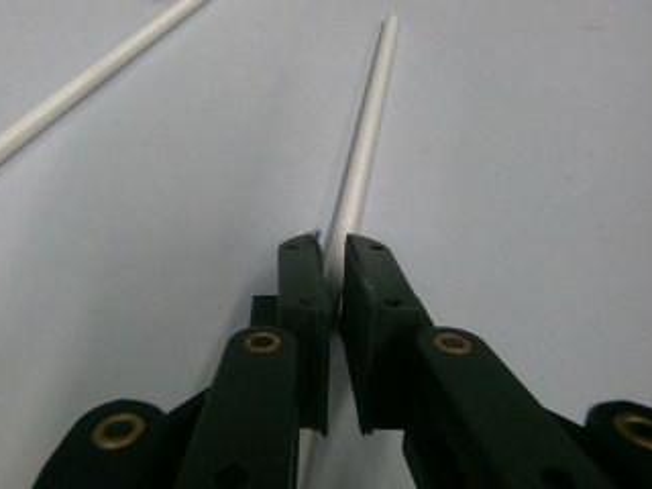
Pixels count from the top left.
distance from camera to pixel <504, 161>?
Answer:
~13.2cm
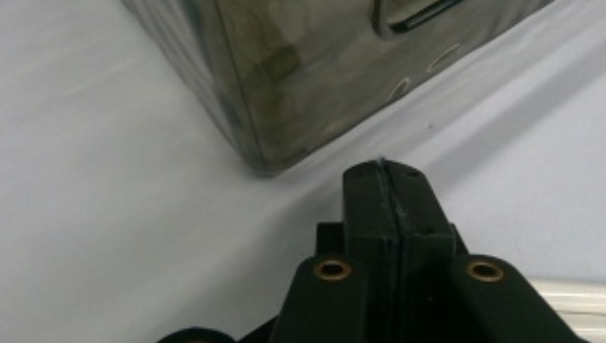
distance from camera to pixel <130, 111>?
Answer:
~14.1cm
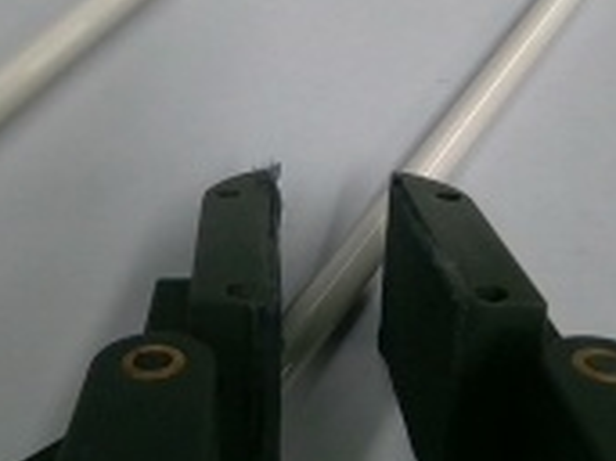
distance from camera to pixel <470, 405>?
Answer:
~7.5cm
